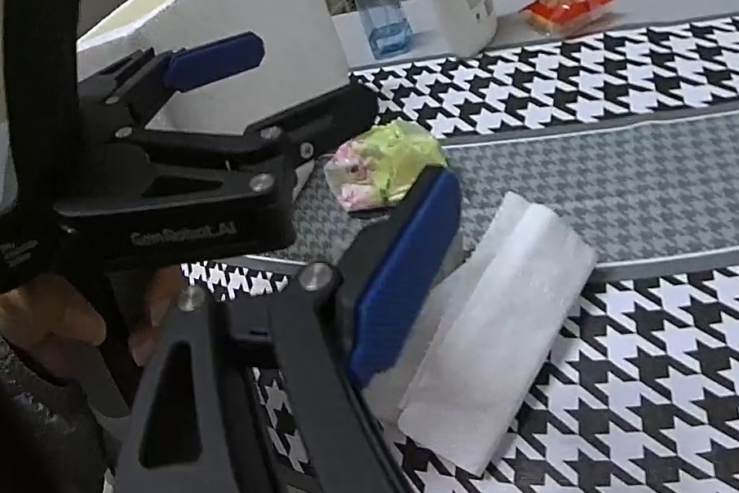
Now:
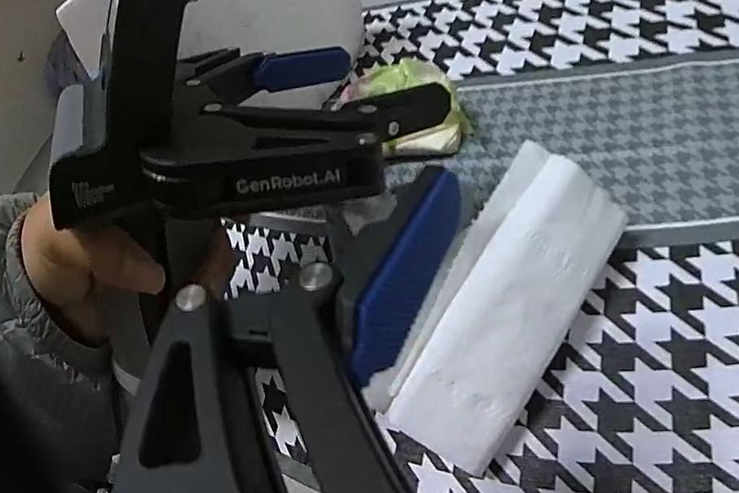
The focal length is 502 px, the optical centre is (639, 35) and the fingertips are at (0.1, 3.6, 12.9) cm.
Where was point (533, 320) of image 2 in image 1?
[521, 342]
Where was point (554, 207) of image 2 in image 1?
[535, 246]
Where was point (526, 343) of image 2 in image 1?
[515, 361]
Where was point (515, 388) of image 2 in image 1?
[507, 400]
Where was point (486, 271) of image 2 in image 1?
[481, 299]
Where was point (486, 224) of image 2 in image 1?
[478, 261]
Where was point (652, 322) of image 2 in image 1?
[621, 342]
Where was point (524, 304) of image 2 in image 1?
[513, 328]
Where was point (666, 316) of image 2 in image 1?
[633, 337]
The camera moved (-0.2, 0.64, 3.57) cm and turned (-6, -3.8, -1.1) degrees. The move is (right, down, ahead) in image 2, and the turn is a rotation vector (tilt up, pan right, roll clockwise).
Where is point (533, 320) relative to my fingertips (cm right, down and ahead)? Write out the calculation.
Same point in image 1: (521, 342)
Lens distortion: too large to triangulate
Depth ≈ 14.2 cm
Right of the camera ≈ -3.4 cm
Down from the camera ≈ 9.3 cm
Offset = (right, down, depth) - fingertips = (-3.4, 9.3, 14.2) - (0.1, 3.6, 12.9) = (-3.5, 5.7, 1.3) cm
Between the fingers? no
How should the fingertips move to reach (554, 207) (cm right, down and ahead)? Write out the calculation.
Same point in image 1: (535, 246)
Lens distortion: too large to triangulate
Depth ≈ 16.1 cm
Right of the camera ≈ -2.9 cm
Down from the camera ≈ 5.8 cm
Offset = (right, down, depth) - fingertips = (-2.9, 5.8, 16.1) - (0.1, 3.6, 12.9) = (-3.0, 2.2, 3.2) cm
Between the fingers? no
